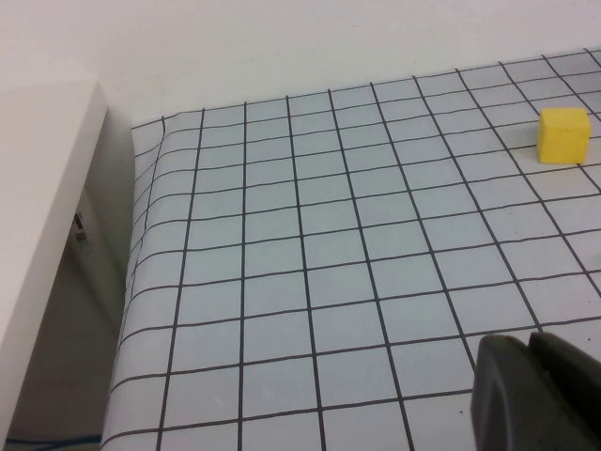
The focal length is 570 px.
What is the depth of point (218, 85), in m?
0.744
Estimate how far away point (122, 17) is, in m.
0.679
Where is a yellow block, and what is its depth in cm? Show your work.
Pixel: (564, 127)
Edges: (564, 108), (564, 163)
Apparent size = 163 − 108 = 55 px
Physical size ≈ 5.3 cm
Distance from the camera = focal length × physical size / apparent size = 570 × 5.3 / 55 = 54.9 cm
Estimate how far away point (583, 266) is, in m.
0.452
